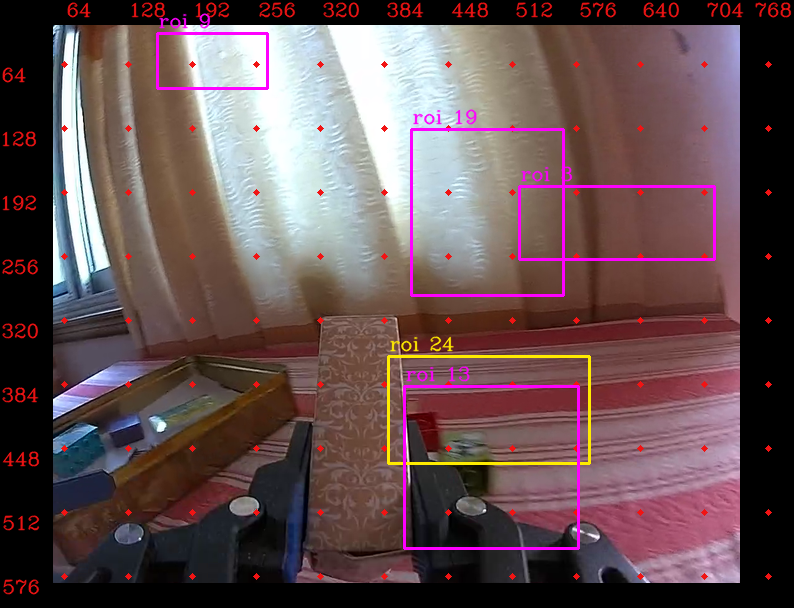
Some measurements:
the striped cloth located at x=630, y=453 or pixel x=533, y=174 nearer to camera the striped cloth located at x=630, y=453
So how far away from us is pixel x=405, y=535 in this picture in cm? about 7.7 cm
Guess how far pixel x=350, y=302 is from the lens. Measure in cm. about 57.0 cm
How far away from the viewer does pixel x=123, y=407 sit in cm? about 36.7 cm
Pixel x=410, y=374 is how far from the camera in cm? about 45.2 cm
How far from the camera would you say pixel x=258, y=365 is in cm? about 40.2 cm
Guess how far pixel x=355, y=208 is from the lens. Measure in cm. about 51.1 cm
